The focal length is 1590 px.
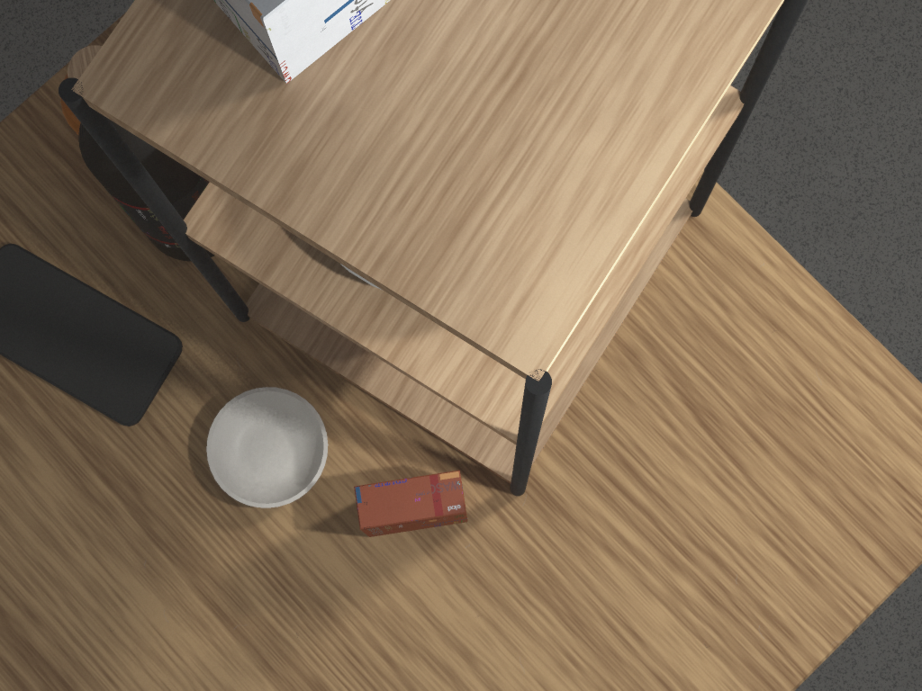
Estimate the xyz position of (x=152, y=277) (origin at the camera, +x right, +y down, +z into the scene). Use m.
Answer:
(-0.228, -0.050, 1.176)

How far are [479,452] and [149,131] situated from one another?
50.4cm

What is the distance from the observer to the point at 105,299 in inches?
45.87

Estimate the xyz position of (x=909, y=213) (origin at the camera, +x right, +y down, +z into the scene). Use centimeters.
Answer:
(55.8, -16.4, 198.3)

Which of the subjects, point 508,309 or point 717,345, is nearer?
point 508,309

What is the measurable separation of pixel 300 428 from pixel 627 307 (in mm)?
252

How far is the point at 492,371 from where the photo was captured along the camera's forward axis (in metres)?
0.903

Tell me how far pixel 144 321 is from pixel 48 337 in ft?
0.233

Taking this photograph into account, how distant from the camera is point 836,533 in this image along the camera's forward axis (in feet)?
3.720

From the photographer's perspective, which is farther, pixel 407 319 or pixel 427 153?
pixel 407 319

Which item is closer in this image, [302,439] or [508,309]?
[508,309]

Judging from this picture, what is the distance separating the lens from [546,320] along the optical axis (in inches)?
26.18

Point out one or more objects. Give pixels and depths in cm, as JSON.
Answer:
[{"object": "box", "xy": [411, 504], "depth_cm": 105.5}, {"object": "bowl", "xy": [266, 447], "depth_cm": 114.8}]

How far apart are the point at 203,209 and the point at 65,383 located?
0.290 m

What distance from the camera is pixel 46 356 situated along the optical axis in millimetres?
1158

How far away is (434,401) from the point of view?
1.142 meters

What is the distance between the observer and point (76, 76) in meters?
0.888

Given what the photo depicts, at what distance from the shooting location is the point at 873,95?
2.011m
